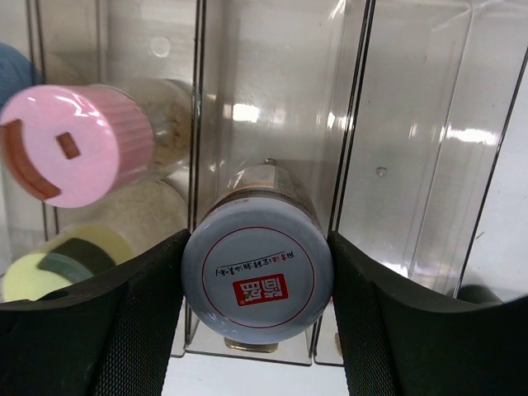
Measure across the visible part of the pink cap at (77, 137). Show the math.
True span ≈ 4.5 cm
Opposite edges: (77, 87), (77, 206)
Span in pixels = 206 - 87 = 119 px
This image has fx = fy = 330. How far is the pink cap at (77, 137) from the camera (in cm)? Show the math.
Depth = focal length × true span / span in pixels = 330 × 4.5 / 119 = 12.5 cm
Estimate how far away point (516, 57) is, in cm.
20.8
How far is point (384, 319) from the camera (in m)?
0.072
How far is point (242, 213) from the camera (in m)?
0.119
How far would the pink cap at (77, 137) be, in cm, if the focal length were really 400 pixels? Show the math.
Depth = focal length × true span / span in pixels = 400 × 4.5 / 119 = 15.1 cm
